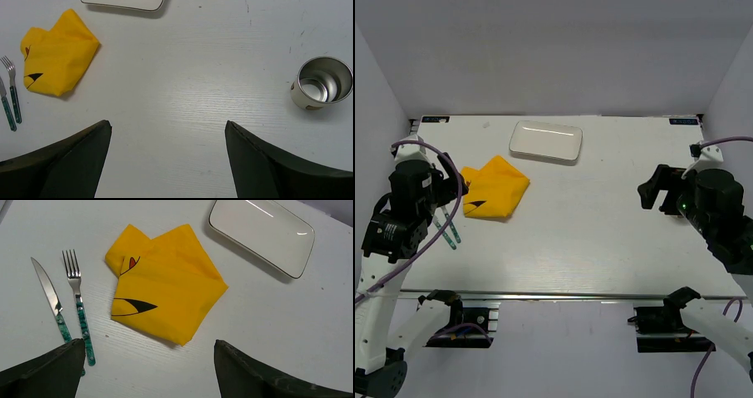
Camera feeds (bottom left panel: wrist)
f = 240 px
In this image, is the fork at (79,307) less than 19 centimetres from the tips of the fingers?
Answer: No.
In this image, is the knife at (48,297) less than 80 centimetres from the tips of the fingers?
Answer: Yes.
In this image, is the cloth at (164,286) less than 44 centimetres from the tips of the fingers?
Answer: Yes.
